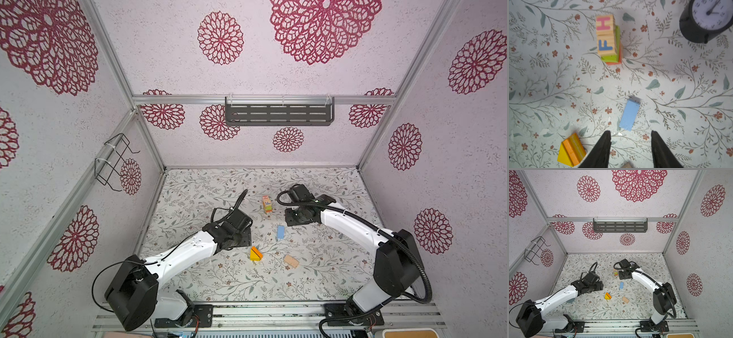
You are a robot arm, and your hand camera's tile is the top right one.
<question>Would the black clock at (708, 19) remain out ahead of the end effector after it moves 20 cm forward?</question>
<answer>No</answer>
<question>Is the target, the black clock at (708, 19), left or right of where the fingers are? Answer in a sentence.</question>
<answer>The black clock at (708, 19) lies to the gripper's right.</answer>
